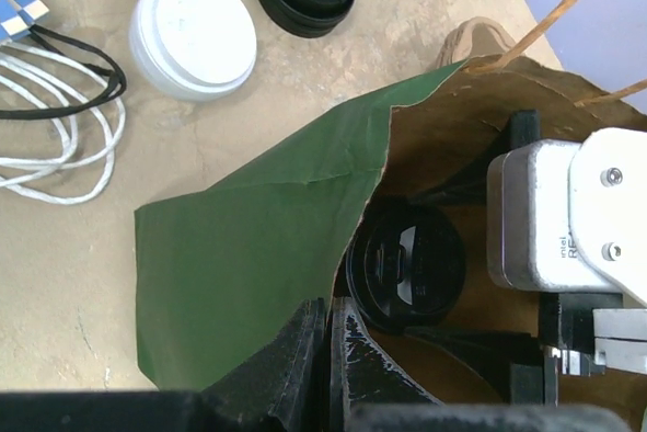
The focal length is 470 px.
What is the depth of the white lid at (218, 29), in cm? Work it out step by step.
Real span ≈ 7.6 cm
Edges: (152, 29), (254, 29)
Apparent span = 254 − 152 = 102 px
Distance from the camera = focal length × real span / apparent span = 470 × 7.6 / 102 = 35.0 cm
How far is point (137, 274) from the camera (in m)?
0.33
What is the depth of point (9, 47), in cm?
31.4
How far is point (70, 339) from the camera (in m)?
0.32
